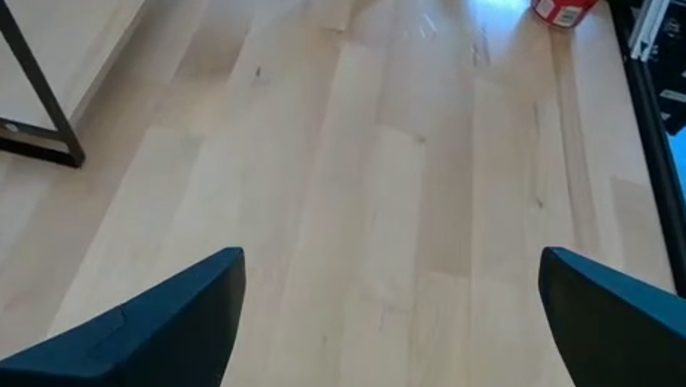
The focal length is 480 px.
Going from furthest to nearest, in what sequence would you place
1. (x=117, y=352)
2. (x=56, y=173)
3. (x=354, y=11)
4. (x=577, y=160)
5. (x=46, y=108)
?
(x=354, y=11) → (x=577, y=160) → (x=56, y=173) → (x=46, y=108) → (x=117, y=352)

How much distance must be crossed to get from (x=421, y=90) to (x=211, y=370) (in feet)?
1.368

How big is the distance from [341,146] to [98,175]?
0.642 feet

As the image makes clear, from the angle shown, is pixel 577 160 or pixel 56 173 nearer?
pixel 56 173

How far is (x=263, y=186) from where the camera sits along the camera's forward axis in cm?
38.4

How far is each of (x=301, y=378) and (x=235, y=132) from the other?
206mm

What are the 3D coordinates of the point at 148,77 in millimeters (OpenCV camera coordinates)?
(-172, -102, 419)

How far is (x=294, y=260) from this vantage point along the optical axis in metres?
0.358

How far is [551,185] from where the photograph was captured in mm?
439

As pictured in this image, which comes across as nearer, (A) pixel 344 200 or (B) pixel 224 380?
(B) pixel 224 380

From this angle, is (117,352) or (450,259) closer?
(117,352)

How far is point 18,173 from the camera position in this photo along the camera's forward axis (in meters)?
0.353

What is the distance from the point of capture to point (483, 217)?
1.336 feet

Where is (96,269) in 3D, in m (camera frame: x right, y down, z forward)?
(-0.170, 0.052, 0.328)

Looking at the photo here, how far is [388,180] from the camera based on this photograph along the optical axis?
40.9 centimetres

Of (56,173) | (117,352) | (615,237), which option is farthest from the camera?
(615,237)

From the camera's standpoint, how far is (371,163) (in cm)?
41.5

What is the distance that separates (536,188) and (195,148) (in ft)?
0.990

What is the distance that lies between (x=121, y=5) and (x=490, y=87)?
0.355 metres

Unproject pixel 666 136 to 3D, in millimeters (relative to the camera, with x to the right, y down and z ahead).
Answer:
(339, -60, 496)

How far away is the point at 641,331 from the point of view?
0.073 meters

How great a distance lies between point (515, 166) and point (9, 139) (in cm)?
42.5

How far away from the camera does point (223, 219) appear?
0.364 meters
